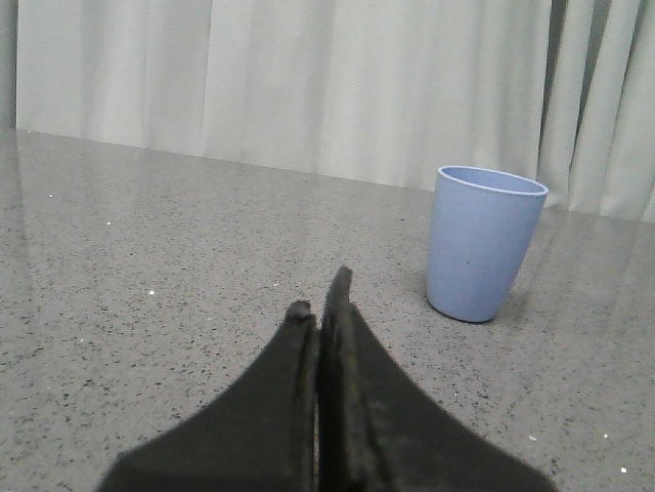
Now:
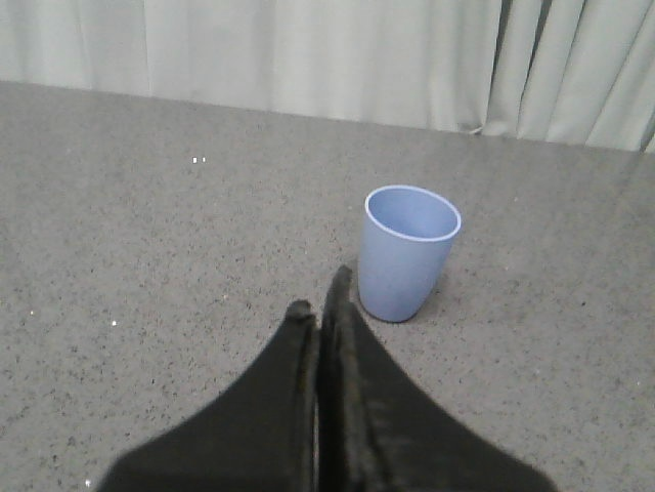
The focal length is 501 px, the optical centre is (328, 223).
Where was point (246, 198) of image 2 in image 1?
[295, 222]
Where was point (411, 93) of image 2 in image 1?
[458, 159]
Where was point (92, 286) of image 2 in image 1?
[131, 265]
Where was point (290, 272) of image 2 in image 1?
hidden
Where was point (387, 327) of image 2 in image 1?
[464, 326]
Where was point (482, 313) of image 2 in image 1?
[573, 325]
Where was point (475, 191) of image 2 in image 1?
[536, 239]
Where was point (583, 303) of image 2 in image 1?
out of view
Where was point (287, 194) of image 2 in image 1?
[337, 223]
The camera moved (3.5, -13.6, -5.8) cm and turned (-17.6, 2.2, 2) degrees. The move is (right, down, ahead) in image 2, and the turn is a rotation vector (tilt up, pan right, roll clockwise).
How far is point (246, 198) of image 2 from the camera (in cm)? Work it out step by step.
In image 1: (295, 222)
Lens distortion: small
Corrected for the turn = (295, 222) rotated by (17.6, -2.2, -2) degrees = (271, 64)
Disparity in y = 64 - 198 = -134 px
Pixels from centre = 64 - 223 = -159 px
Depth = (focal length × move down - pixels from centre × move ahead) / disparity = (501 × (-13.6) - (-159) × (-5.8)) / (-134) = (-6813.6 - 922.2) / (-134) = -7735.8 / (-134) = 57.7 cm
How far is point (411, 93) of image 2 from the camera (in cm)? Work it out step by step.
In image 1: (458, 159)
Lens distortion: small
Corrected for the turn = (458, 159) rotated by (17.6, -2.2, -2) degrees = (443, -13)
Disparity in y = -13 - 93 = -106 px
Pixels from centre = -13 - 223 = -236 px
Depth = (focal length × move down - pixels from centre × move ahead) / disparity = (501 × (-13.6) - (-236) × (-5.8)) / (-106) = (-6813.6 - 1368.8) / (-106) = -8182.4 / (-106) = 77.2 cm
